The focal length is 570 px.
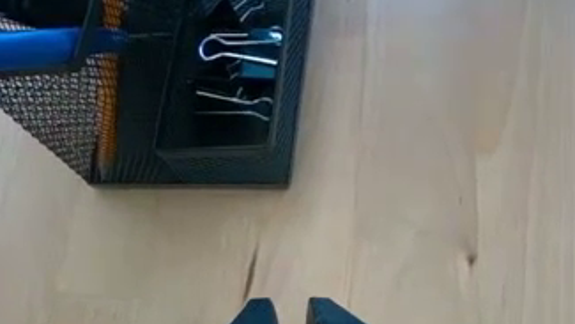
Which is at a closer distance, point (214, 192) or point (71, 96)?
point (71, 96)

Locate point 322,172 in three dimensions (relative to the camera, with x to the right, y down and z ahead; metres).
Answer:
(0.015, 0.005, 0.263)

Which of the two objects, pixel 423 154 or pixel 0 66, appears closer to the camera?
pixel 0 66

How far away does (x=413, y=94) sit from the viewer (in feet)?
0.892

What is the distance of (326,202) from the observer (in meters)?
0.255

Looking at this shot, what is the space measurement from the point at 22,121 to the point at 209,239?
0.096 m

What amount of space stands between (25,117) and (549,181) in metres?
0.214

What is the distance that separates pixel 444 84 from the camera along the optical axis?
10.64 inches

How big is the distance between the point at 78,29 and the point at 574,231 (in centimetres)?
19.6

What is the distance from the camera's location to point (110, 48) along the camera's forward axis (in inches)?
8.82

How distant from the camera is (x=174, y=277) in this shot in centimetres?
25.4

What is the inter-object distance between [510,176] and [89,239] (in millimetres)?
194

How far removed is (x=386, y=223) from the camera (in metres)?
0.244

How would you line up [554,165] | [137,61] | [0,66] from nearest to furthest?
[0,66], [554,165], [137,61]

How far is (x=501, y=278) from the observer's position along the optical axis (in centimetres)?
22.3

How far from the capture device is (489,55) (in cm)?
27.2

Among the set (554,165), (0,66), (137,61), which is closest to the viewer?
(0,66)

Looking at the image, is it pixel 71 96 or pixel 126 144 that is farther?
pixel 126 144

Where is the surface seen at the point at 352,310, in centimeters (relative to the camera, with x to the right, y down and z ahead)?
(2.6, 6.0, 22.9)

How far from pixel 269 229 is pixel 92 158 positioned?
0.095m

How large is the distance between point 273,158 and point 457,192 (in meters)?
0.077

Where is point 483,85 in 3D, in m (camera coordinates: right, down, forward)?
(0.084, -0.032, 0.266)

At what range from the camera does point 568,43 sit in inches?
10.47
